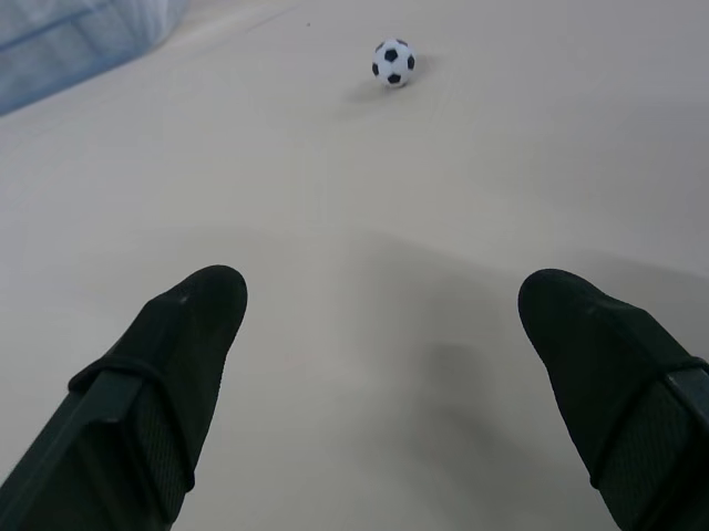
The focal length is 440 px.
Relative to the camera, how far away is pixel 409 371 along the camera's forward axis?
11.9cm

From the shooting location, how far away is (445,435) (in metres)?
0.104

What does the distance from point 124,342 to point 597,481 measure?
0.264 feet

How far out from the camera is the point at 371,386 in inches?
4.67

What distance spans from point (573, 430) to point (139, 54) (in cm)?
43.7

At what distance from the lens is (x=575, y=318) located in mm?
82

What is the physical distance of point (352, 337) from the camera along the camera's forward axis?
0.430 feet

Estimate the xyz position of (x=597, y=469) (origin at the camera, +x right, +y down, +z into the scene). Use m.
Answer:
(0.041, 0.034, 0.072)

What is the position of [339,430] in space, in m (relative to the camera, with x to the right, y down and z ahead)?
(-0.004, 0.041, 0.110)

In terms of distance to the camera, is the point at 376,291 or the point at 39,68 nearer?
the point at 376,291

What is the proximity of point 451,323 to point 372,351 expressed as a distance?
0.024 metres

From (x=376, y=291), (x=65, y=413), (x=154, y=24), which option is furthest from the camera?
(x=154, y=24)

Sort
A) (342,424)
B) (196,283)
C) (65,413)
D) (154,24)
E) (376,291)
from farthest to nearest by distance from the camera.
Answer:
(154,24), (376,291), (342,424), (196,283), (65,413)

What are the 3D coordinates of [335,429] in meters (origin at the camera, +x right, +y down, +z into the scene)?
(-0.005, 0.041, 0.110)

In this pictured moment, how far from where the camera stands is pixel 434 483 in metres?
0.096

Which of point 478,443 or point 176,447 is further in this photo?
point 478,443

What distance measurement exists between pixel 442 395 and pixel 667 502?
0.181 feet

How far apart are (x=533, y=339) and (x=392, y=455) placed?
0.043 metres

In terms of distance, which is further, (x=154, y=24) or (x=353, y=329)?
(x=154, y=24)

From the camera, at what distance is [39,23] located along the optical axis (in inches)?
13.80

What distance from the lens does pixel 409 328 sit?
129mm

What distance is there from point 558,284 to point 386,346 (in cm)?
5.3

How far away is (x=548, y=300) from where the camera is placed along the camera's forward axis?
0.092 m
